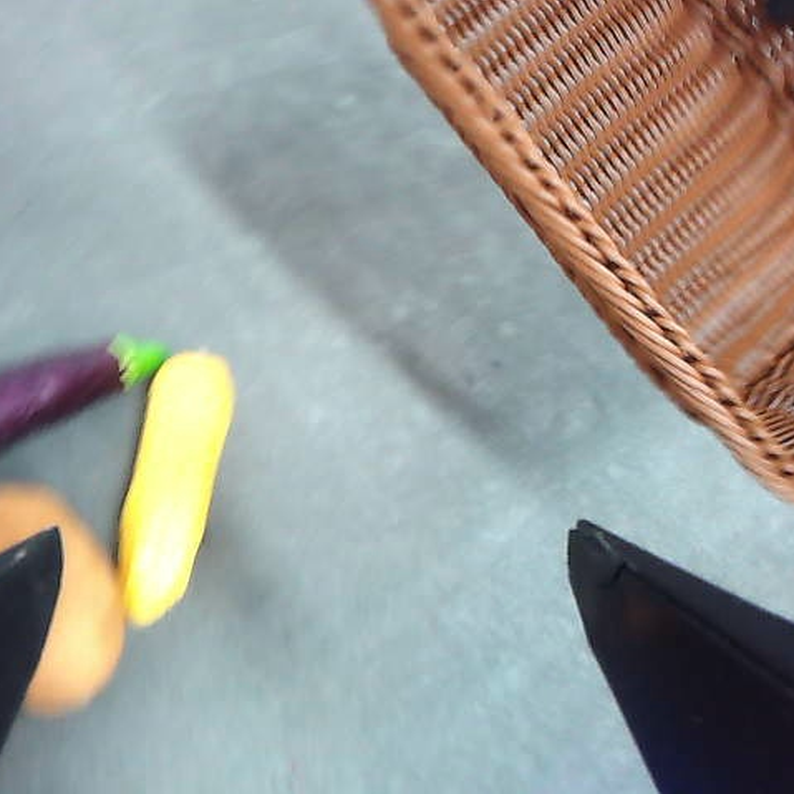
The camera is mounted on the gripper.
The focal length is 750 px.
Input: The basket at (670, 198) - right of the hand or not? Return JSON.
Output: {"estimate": true}
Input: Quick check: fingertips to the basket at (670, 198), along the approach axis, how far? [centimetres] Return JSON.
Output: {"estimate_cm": 25.7}
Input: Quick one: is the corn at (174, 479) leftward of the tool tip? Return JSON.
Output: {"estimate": true}
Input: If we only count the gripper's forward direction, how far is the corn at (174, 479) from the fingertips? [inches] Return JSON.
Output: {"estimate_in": 7.9}
